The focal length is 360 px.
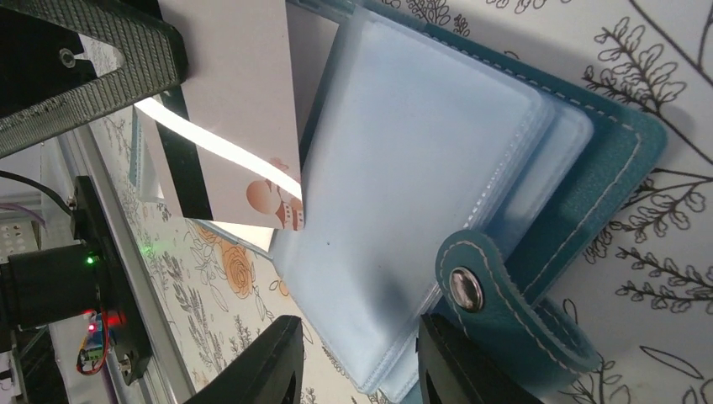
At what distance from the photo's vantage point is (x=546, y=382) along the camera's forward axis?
68mm

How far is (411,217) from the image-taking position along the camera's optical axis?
91 mm

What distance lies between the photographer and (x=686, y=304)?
0.066m

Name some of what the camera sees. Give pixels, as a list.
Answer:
- clear pockets (404, 168)

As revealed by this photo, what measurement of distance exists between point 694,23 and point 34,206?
78.8 centimetres

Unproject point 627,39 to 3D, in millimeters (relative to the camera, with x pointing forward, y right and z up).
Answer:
(67, 51, 31)

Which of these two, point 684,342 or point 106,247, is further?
point 106,247

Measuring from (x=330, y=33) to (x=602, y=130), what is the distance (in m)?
0.082

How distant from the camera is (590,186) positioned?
6.9cm

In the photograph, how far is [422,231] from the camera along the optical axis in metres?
0.089

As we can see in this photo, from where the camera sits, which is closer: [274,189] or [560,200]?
[560,200]

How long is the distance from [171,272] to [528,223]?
241 millimetres

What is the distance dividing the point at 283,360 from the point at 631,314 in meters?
0.071

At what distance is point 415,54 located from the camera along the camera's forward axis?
0.085m

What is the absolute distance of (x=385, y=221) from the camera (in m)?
0.097

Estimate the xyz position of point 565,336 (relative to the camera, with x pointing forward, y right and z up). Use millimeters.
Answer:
(75, 44, -27)

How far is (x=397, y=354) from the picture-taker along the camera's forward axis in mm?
99

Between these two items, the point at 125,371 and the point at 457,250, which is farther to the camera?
the point at 125,371
